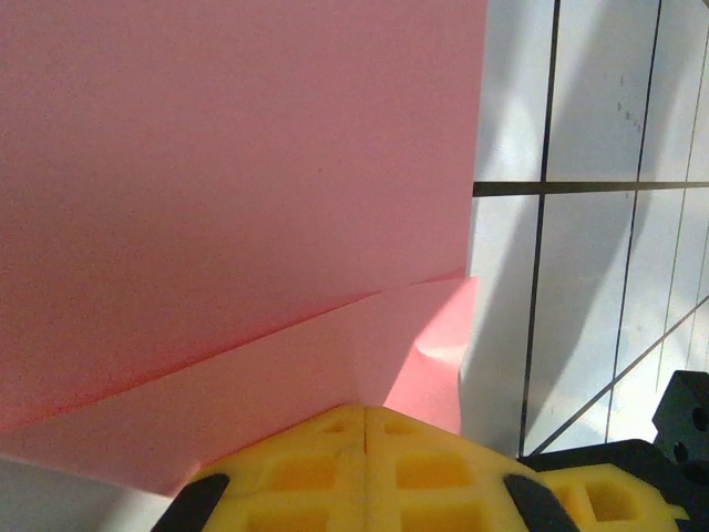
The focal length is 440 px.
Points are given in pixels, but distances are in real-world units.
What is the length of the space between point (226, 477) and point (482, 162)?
93 mm

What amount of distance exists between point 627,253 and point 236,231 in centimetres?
20.6

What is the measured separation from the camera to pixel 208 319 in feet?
0.222

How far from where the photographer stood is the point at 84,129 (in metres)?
0.054

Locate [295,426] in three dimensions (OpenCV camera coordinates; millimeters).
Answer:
(-11, 29, 81)

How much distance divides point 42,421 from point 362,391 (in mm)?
57

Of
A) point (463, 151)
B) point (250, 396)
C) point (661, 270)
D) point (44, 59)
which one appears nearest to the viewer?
point (44, 59)

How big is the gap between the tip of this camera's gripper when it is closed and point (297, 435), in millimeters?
21

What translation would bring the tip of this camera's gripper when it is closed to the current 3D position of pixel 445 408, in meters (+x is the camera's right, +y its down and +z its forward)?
(0.023, 0.003, 0.021)

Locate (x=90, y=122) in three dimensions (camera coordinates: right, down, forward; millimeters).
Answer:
(-32, -18, 54)

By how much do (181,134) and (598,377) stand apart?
0.216 m

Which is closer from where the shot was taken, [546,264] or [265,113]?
[265,113]

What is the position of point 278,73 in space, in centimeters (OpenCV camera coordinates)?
(-1.2, -3.1, 7.0)

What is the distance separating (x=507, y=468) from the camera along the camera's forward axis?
0.066 m

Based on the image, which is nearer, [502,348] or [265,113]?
[265,113]

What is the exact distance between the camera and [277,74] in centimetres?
7.0

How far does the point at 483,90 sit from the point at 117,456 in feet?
0.356

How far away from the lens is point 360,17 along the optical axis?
0.080 meters

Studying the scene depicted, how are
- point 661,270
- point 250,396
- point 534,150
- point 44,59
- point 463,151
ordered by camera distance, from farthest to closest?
point 661,270, point 534,150, point 463,151, point 250,396, point 44,59

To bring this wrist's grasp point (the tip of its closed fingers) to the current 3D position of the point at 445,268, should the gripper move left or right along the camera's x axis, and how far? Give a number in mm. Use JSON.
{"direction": "right", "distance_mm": 22}

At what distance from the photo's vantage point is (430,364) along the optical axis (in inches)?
4.23

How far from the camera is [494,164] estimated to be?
0.118 m

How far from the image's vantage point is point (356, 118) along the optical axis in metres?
0.082

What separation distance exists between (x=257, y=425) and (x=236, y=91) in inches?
2.16

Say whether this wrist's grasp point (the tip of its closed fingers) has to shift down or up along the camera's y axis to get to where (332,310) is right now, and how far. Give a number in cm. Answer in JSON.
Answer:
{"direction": "up", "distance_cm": 2.6}

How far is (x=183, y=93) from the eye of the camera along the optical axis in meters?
0.061

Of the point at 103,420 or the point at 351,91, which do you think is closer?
the point at 103,420
